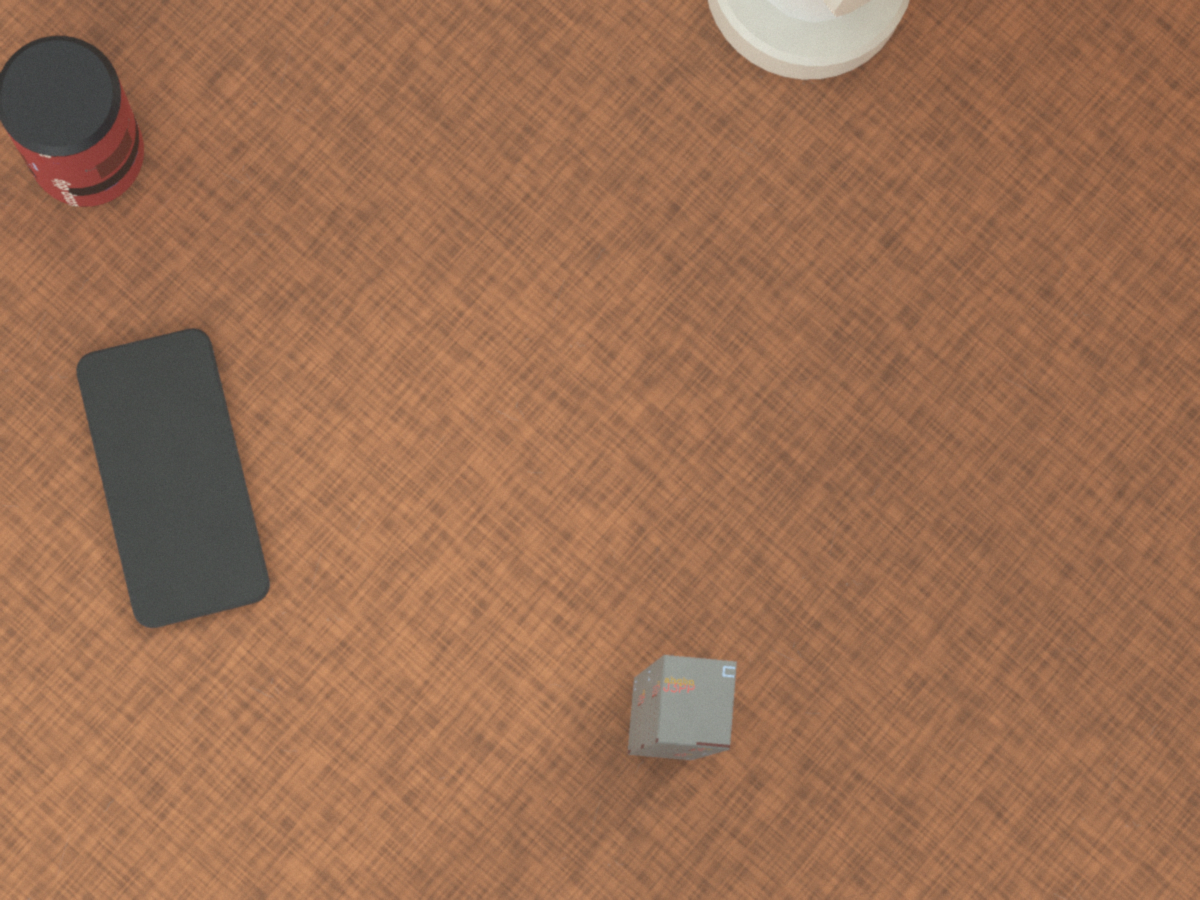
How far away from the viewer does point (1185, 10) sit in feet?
5.13

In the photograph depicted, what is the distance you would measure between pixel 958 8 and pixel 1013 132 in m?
0.08

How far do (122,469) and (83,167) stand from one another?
0.17 metres

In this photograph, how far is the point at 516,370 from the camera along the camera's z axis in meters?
1.51

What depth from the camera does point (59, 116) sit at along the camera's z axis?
4.547 feet

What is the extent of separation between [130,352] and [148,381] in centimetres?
2.0

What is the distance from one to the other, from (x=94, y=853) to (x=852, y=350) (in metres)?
0.51

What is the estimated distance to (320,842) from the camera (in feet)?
4.79

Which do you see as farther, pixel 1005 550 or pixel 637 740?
pixel 1005 550

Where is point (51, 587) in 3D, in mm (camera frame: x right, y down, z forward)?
(-307, 77, 1471)

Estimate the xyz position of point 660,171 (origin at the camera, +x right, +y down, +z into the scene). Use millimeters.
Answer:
(35, -162, 1528)

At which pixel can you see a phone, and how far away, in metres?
(172, 478), 1.476 metres

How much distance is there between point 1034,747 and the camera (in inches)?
58.79

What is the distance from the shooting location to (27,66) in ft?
4.56

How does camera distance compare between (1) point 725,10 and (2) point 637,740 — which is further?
(1) point 725,10

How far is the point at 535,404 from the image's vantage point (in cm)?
150.4

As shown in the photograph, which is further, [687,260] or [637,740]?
[687,260]

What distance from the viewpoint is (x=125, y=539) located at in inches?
57.85
